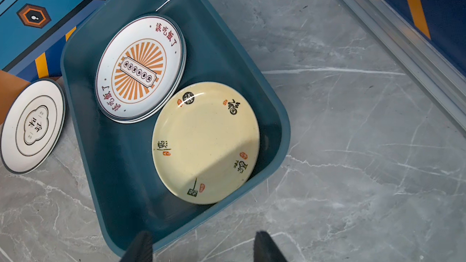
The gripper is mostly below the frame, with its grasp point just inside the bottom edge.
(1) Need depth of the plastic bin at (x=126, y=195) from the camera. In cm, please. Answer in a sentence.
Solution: Measured from the camera, the plastic bin at (x=126, y=195) is 34.2 cm away.
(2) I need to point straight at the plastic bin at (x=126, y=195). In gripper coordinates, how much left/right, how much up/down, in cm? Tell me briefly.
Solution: Shift 11.0 cm to the left and 16.8 cm down.
